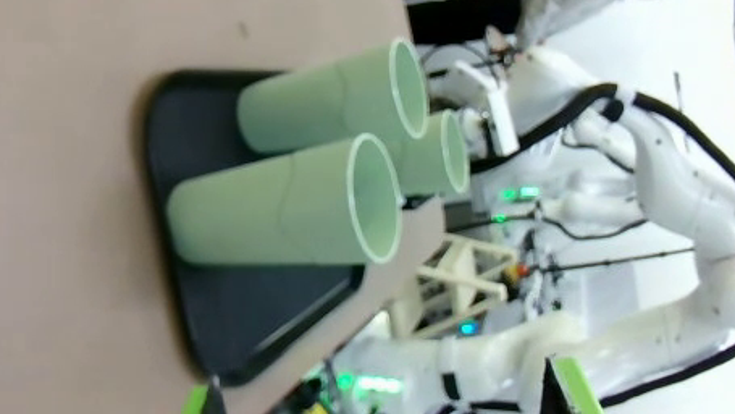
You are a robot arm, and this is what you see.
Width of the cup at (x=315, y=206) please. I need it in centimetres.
7.2
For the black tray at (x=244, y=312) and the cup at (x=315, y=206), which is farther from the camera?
black tray
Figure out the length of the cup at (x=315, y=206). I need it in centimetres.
17.2
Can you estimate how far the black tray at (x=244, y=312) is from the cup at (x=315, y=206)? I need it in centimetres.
18.7
